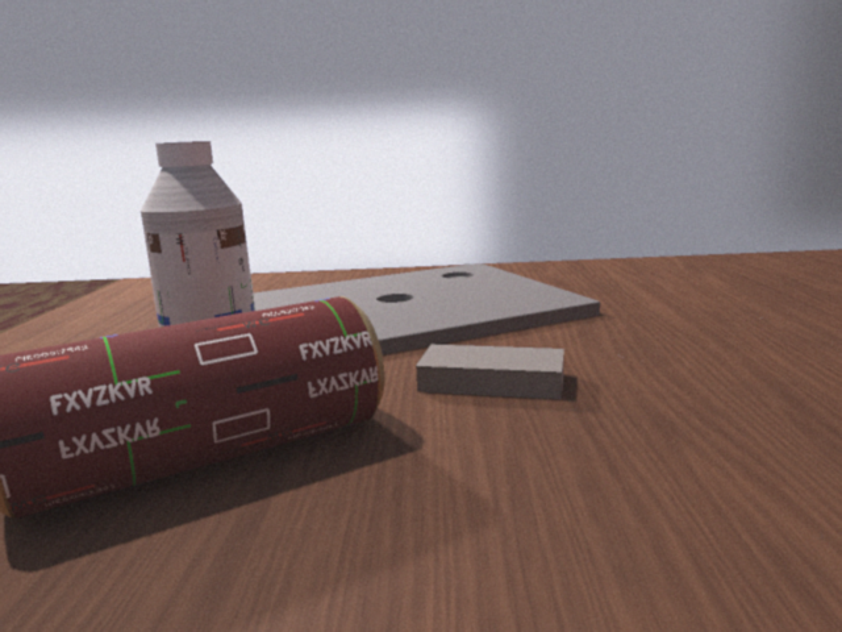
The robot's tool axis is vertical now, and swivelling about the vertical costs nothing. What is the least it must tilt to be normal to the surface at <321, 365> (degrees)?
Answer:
70
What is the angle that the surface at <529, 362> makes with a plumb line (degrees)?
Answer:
90
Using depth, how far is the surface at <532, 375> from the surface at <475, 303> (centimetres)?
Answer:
13.7
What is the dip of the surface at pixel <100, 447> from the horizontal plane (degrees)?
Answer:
89
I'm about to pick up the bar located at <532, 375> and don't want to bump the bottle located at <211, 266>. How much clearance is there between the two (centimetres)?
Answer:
12.2
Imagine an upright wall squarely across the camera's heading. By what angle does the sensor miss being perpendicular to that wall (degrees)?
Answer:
74
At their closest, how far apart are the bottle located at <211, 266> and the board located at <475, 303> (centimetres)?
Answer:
0.5
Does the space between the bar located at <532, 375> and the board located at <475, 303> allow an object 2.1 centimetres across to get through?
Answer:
Yes
